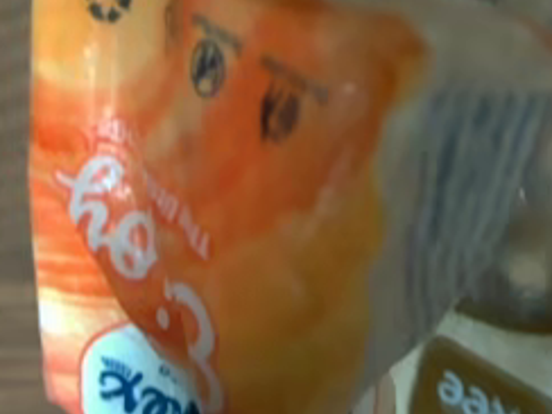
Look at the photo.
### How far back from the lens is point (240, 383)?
approx. 7.5 centimeters

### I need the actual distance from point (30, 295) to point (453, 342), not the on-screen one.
approx. 15.3 centimeters

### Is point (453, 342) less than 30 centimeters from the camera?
yes

